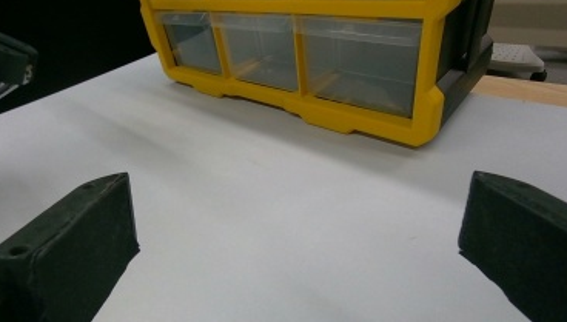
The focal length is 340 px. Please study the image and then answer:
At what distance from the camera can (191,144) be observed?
0.349 metres

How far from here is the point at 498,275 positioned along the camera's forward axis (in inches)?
3.27

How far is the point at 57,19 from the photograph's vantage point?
2.938 feet

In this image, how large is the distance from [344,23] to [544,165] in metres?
0.185

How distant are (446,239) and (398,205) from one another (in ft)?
0.129

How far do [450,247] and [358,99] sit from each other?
0.512 ft

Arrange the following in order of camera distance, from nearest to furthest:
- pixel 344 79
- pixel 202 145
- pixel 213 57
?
pixel 344 79, pixel 202 145, pixel 213 57

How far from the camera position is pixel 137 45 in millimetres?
1094

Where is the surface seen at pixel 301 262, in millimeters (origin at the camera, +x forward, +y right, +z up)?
(211, 11, -64)

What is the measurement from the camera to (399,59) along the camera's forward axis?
26.9cm

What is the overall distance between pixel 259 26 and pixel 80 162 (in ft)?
0.772

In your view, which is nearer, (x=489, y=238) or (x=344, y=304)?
(x=489, y=238)

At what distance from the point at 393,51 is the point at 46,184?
1.131 feet

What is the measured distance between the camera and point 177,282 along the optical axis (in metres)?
0.209

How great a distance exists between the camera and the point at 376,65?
28.5cm

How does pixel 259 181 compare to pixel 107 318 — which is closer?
pixel 107 318

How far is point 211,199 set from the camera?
27.2cm

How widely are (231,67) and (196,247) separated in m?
0.252

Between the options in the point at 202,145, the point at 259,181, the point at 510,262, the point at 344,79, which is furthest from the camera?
the point at 202,145

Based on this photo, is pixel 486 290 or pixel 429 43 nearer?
pixel 486 290

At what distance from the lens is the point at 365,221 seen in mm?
233

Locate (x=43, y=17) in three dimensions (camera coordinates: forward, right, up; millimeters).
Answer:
(871, -651, 390)

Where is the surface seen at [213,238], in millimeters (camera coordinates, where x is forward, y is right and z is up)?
(237, -50, -55)
